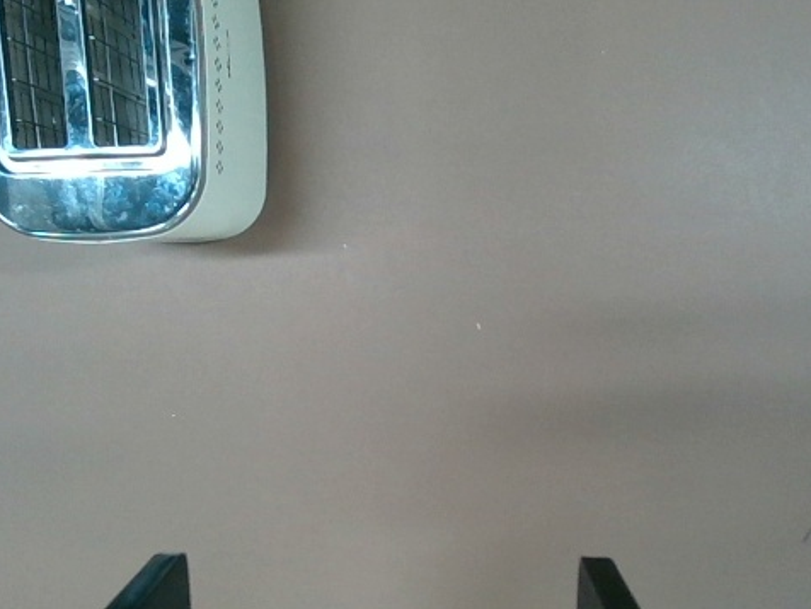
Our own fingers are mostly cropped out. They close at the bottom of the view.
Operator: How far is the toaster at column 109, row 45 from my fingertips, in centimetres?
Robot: 41.6
